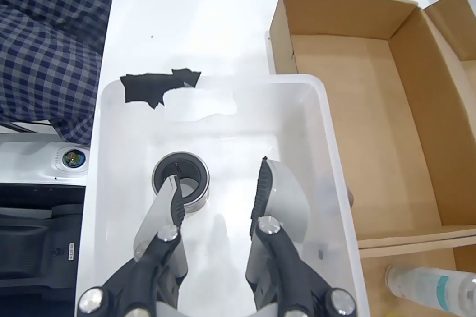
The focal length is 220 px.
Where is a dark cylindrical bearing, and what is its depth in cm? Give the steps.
Pixel: (185, 165)
Edge pixels: (158, 162), (208, 195)
Size in pixels = √((208 − 158)² + (195 − 162)²) = 60 px
True size ≈ 5.4 cm
Depth = focal length × true size / size in pixels = 220 × 5.4 / 60 = 19.8 cm
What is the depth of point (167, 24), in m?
0.316
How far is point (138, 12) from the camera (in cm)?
31.9
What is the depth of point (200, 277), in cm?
23.4
